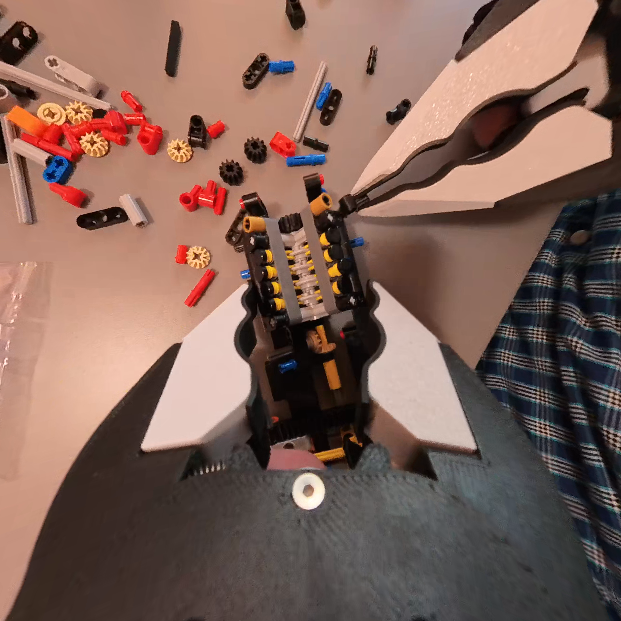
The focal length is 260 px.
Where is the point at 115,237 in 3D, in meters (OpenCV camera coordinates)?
(-0.107, -0.040, 0.143)

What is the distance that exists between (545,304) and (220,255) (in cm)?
21.9

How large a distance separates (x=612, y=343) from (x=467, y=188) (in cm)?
11.9

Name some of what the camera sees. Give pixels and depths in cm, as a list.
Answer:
- pin (346,203): 13.5 cm
- tan table (101,336): 14.0 cm
- black lego assembly (304,268): 13.6 cm

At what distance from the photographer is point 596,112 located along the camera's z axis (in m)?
0.107

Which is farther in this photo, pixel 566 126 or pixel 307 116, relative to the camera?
pixel 307 116

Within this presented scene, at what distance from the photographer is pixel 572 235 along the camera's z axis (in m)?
0.187

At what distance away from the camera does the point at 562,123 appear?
104mm

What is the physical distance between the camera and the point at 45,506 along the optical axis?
0.432 feet

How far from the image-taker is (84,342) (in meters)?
0.138

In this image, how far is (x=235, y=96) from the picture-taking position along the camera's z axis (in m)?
0.158

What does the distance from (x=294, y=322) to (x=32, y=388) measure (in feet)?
0.455

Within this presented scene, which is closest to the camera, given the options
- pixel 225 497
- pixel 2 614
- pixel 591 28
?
pixel 225 497

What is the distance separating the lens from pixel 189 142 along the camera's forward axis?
5.80 inches

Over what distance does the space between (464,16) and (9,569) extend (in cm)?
43.3

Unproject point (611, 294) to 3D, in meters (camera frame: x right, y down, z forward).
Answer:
(0.170, -0.009, 0.147)

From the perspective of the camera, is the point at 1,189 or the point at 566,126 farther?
the point at 1,189

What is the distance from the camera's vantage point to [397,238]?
0.571ft
